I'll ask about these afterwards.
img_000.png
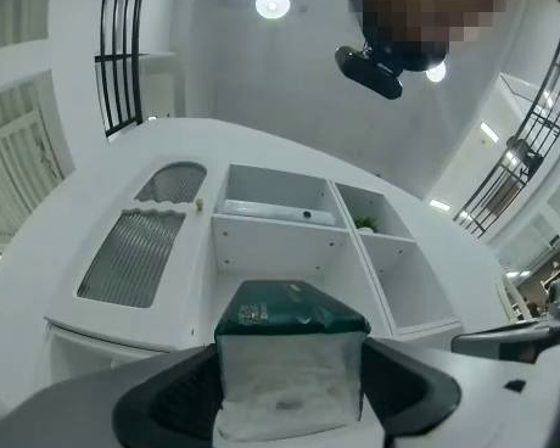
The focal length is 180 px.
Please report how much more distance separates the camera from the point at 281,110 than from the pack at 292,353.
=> 3.53 m
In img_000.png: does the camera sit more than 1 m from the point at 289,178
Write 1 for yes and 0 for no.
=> 0
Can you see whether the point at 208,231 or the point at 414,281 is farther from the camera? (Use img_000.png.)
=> the point at 414,281
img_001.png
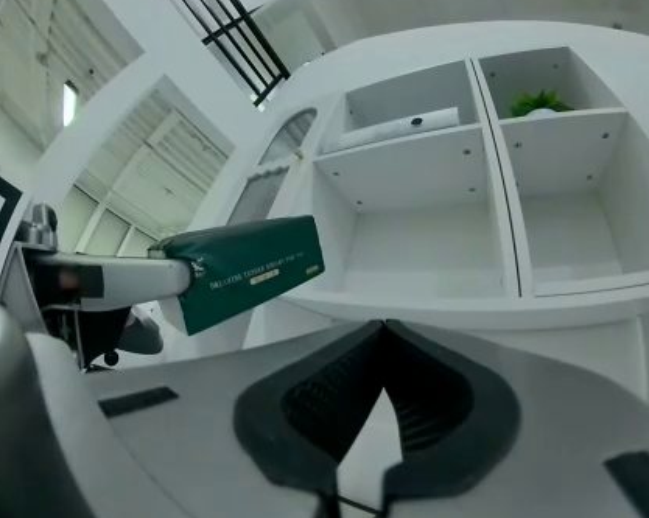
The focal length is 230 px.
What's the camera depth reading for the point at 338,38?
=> 2.74 m
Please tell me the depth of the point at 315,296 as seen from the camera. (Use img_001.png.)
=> 0.38 m
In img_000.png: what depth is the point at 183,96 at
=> 2.94 m
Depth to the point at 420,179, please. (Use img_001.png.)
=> 0.48 m
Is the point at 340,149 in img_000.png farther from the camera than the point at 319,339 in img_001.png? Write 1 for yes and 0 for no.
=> 1
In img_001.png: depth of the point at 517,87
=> 0.38 m
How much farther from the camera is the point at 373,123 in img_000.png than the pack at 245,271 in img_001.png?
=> 3.25 m
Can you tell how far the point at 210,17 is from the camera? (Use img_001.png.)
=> 1.62 m
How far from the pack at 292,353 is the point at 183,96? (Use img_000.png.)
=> 4.19 m
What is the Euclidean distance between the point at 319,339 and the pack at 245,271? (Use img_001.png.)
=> 0.12 m
